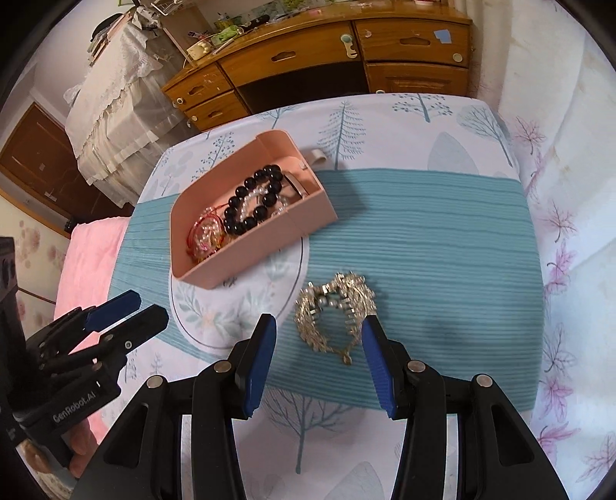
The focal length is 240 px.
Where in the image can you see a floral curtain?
[558,192]

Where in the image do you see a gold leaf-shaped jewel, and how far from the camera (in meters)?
[335,312], 0.197 meters

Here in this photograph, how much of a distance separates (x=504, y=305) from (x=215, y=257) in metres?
0.262

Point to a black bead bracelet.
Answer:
(252, 202)

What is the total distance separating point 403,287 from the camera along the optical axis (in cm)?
18.8

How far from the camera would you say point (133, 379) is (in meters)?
0.250

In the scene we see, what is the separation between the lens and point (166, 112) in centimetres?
79.7

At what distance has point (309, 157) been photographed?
23.1cm

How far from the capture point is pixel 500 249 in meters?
0.169

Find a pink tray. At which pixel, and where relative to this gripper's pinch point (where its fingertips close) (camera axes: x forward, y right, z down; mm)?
(308, 221), offset (84, -10, -76)

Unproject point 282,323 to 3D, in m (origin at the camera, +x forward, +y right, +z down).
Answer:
(0.210, -0.033, 0.053)

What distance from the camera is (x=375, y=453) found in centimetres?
14.6

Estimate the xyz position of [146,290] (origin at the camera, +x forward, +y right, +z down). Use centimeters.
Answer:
(29.2, -26.4, 3.9)

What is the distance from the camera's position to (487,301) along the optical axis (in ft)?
0.524

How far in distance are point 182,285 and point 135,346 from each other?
173mm

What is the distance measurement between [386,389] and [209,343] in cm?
21.3

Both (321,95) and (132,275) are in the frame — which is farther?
(321,95)

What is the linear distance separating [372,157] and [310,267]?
0.142 m

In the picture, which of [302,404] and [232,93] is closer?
[302,404]

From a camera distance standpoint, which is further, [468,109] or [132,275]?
[132,275]

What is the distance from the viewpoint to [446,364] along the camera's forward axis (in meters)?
0.156

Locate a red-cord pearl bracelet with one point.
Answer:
[204, 237]
